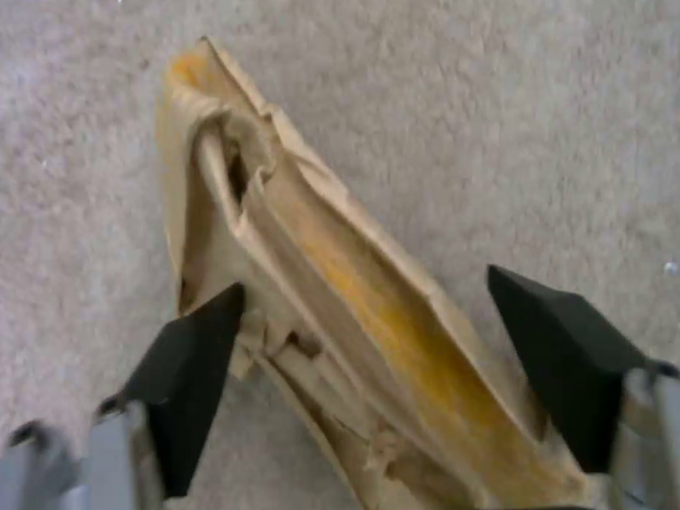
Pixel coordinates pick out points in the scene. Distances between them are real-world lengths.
est. distance the spot at 405,114 to the spot at 486,246	5.7 centimeters.
the spot at 486,246 distance from lens	15.6 centimeters.
farther of the spot at 326,441 and the spot at 353,162	The spot at 353,162.
3D distance between the spot at 287,85 and the spot at 353,162	4.1 centimeters.
the spot at 552,278 range from camera	15.5 centimeters.
